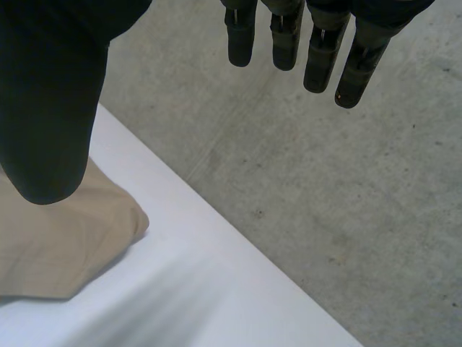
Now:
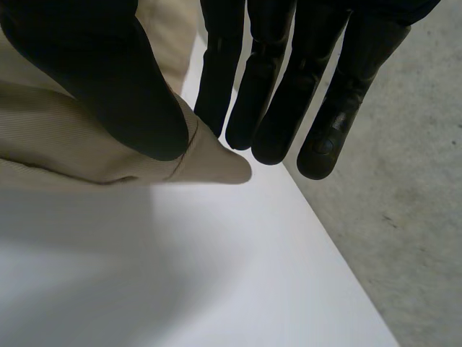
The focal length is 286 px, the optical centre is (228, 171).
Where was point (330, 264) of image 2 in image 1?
[303, 312]
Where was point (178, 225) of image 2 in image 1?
out of view
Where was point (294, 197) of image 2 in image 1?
[261, 267]
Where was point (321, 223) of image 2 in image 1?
[286, 275]
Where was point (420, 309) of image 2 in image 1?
[372, 318]
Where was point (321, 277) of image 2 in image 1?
[301, 331]
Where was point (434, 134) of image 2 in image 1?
[345, 192]
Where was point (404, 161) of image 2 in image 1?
[331, 215]
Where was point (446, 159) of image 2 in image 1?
[357, 208]
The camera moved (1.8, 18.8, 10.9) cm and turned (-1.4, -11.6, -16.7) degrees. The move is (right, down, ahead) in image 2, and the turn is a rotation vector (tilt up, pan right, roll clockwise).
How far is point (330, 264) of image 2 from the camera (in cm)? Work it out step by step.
Same point in image 1: (303, 312)
Lens distortion: small
Corrected for the turn = (303, 312) rotated by (1.4, 11.6, 16.7) degrees = (320, 337)
Disparity in y = 337 − 264 = 73 px
Pixels from centre = 337 − 171 = 166 px
Depth = (focal length × move down − pixels from centre × move ahead) / disparity = (286 × 18.8 − 166 × 10.9) / 73 = (5376.8 − 1809.4) / 73 = 3567.4 / 73 = 48.9 cm
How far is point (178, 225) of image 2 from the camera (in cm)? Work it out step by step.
Same point in image 1: out of view, so can't triangulate
Depth by eye ≈ 25.2 cm
